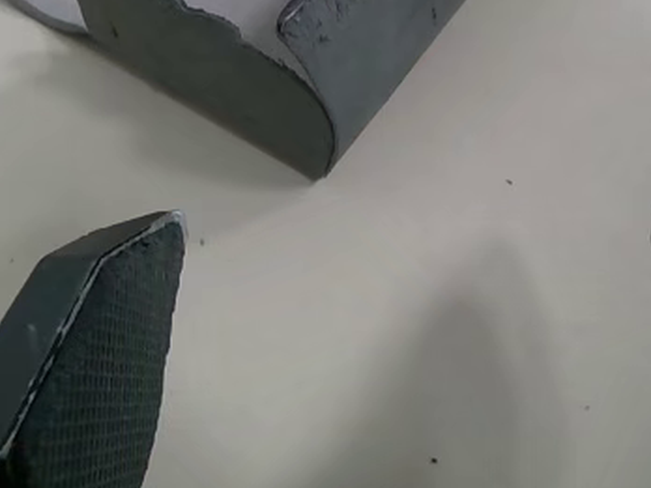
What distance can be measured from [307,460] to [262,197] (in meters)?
0.045

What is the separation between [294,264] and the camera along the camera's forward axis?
0.410 ft

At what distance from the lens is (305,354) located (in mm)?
118

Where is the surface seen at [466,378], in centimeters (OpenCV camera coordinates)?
(2.2, 2.1, 11.7)

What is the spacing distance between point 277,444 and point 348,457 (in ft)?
0.035

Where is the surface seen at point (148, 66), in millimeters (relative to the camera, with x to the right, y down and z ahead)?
(-33, -34, 138)

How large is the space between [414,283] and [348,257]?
1.2 centimetres

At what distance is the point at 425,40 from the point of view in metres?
0.137

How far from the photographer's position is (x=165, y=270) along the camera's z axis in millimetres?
98

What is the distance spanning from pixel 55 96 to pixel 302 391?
0.240ft

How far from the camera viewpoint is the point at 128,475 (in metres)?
0.081

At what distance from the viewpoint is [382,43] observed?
126mm

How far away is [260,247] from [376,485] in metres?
0.042

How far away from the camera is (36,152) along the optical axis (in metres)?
0.134

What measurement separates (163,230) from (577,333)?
0.068 m

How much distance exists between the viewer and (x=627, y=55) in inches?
5.77

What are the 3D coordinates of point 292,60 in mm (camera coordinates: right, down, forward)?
(-5, -31, 122)

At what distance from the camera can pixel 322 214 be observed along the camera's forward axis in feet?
0.423
